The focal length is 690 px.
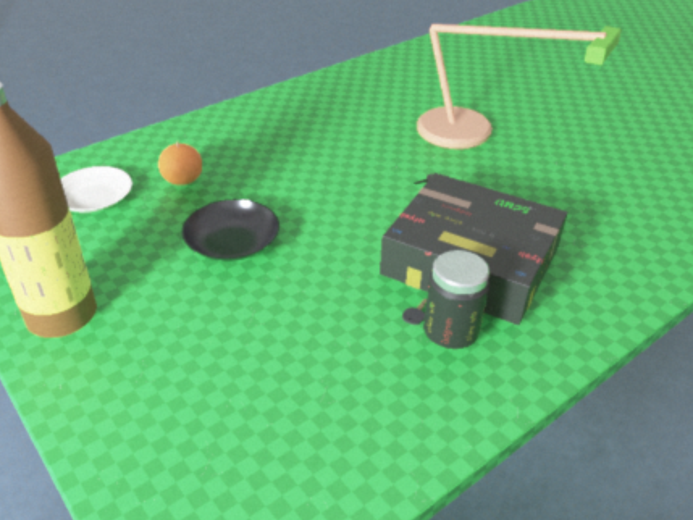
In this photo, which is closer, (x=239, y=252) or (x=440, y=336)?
(x=440, y=336)

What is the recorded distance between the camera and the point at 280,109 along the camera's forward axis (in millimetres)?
1295

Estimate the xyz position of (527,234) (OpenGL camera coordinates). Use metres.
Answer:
(0.234, 0.033, -0.906)

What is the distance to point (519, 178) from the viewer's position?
1129 millimetres

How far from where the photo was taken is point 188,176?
1.066 metres

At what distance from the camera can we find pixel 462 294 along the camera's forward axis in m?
0.781

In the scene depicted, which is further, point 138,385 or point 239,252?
point 239,252

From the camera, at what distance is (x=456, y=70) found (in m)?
1.435

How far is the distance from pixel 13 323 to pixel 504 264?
0.615 metres

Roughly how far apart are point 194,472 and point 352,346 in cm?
24.0

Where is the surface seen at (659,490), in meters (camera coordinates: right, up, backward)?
(0.777, -0.571, -1.759)

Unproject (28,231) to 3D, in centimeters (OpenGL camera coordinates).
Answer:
(-34.3, 3.1, -73.6)

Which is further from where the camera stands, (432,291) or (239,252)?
(239,252)

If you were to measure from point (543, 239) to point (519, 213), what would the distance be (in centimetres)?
5.9

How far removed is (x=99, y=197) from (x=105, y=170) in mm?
57

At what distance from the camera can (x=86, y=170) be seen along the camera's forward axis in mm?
1086

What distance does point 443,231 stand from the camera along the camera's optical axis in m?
0.907

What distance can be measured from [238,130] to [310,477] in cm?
71.4

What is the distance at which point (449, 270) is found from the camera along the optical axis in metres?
0.789

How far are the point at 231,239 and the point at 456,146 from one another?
437mm

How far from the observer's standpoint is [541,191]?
1.102 m
